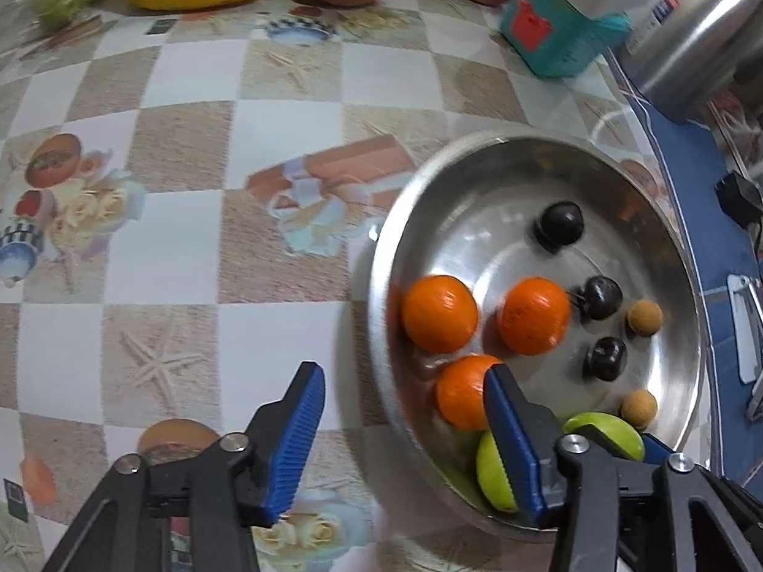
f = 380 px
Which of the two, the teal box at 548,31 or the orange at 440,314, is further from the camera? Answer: teal box
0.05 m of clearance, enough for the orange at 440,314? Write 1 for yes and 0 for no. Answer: 1
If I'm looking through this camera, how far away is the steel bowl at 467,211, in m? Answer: 0.210
